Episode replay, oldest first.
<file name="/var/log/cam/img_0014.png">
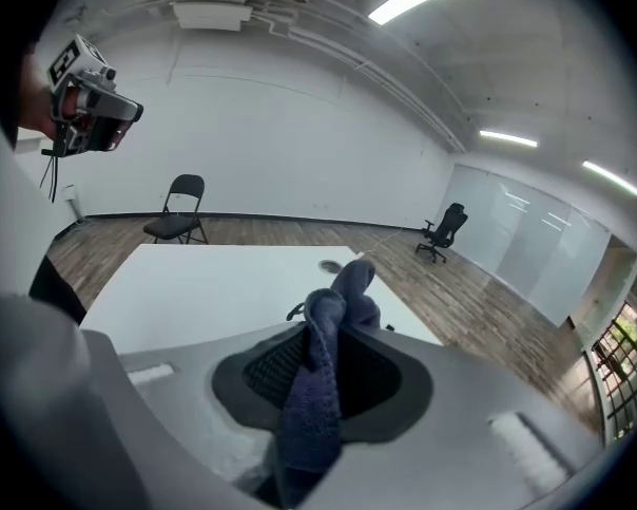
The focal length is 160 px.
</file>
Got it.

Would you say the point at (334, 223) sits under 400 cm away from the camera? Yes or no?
Yes
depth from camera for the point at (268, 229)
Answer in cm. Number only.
227
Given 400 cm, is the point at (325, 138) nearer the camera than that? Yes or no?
Yes
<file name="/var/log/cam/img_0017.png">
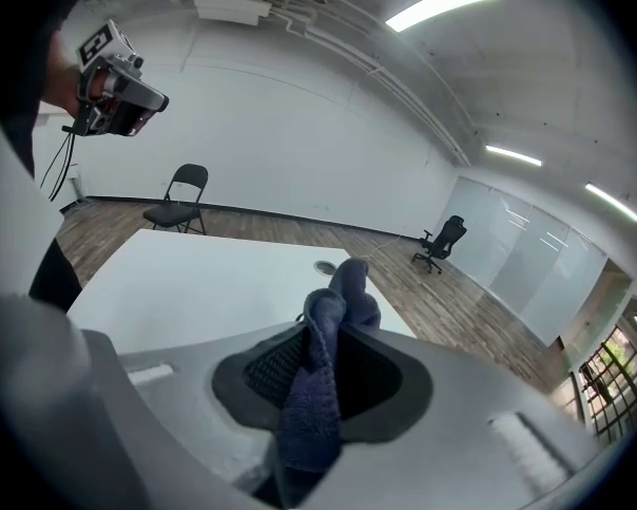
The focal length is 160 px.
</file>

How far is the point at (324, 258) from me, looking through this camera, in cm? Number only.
44
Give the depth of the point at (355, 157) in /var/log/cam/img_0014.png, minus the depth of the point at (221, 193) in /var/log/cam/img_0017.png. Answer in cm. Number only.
32
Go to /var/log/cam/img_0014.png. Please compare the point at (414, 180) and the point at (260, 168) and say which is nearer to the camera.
point at (260, 168)
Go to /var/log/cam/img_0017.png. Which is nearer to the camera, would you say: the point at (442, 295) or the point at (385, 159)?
point at (442, 295)
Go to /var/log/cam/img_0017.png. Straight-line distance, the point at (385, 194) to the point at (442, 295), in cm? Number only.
219
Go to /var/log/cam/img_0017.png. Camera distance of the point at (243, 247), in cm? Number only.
37
